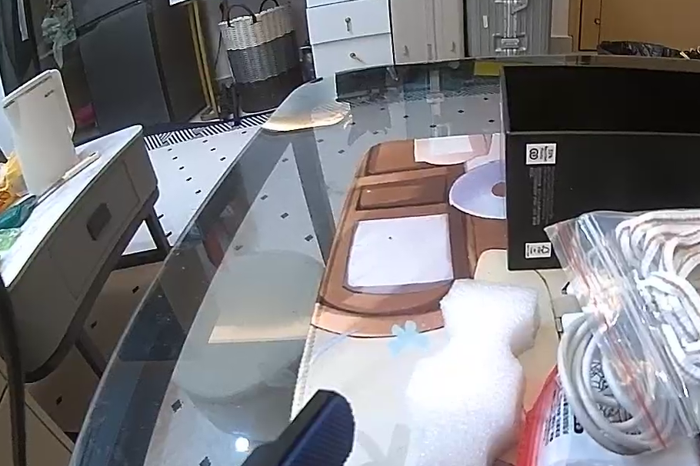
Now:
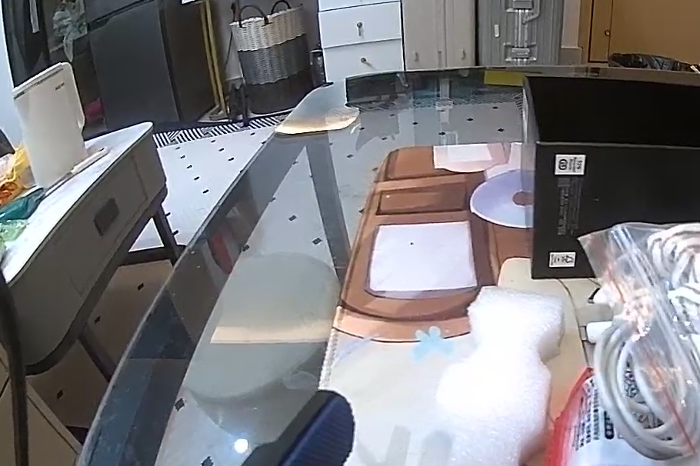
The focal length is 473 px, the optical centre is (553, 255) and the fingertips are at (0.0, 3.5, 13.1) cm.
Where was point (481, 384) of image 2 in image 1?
[452, 378]
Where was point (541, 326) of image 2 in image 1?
[513, 318]
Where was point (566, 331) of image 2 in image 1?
[542, 323]
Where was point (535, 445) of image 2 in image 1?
[505, 439]
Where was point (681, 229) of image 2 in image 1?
[651, 216]
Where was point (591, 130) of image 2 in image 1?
[564, 118]
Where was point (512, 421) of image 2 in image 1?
[482, 415]
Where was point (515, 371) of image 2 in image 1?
[487, 365]
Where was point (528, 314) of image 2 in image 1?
[500, 306]
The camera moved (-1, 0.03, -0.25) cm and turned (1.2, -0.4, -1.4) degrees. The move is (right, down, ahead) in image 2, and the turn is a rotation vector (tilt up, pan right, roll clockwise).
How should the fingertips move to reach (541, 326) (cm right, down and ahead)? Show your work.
Match in image 1: (513, 318)
Lens distortion: small
Without the rotation = (513, 318) rotated by (-1.2, 0.4, 1.4) degrees = (515, 327)
Parallax in x = 515 − 541 = -26 px
Pixels from centre = 515 − 553 = -38 px
Depth = (focal length × move right − pixels from centre × move ahead) ÷ parallax = (473 × (-1) − (-38) × (-0.25)) ÷ (-26) = (-473 − 9.5) ÷ (-26) = -482.5 ÷ (-26) = 18.6 cm
Right of the camera = (x − centre x) × depth ÷ focal length = (541 − 553) × 18.6 ÷ 473 = -0.5 cm
Down from the camera = (y − centre y) × depth ÷ focal length = (326 − 255) × 18.6 ÷ 473 = 2.8 cm
From the fingertips = (right, down, depth) − fingertips = (-0.5, 2.8, 18.6) − (0.0, 3.5, 13.1) = (-0.5, -0.7, 5.5) cm
Is that point where the fingertips would close? no
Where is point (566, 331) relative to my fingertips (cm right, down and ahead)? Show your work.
Match in image 1: (542, 323)
Lens distortion: small
Without the rotation = (542, 323) rotated by (-1.2, 0.4, 1.4) degrees = (543, 333)
Parallax in x = 543 − 566 = -23 px
Pixels from centre = 543 − 553 = -10 px
Depth = (focal length × move right − pixels from centre × move ahead) ÷ parallax = (473 × (-1) − (-10) × (-0.25)) ÷ (-23) = (-473 − 2.5) ÷ (-23) = -475.5 ÷ (-23) = 20.7 cm
Right of the camera = (x − centre x) × depth ÷ focal length = (566 − 553) × 20.7 ÷ 473 = 0.6 cm
Down from the camera = (y − centre y) × depth ÷ focal length = (331 − 255) × 20.7 ÷ 473 = 3.3 cm
From the fingertips = (right, down, depth) − fingertips = (0.6, 3.3, 20.7) − (0.0, 3.5, 13.1) = (0.6, -0.2, 7.6) cm
Is that point where the fingertips would close? no
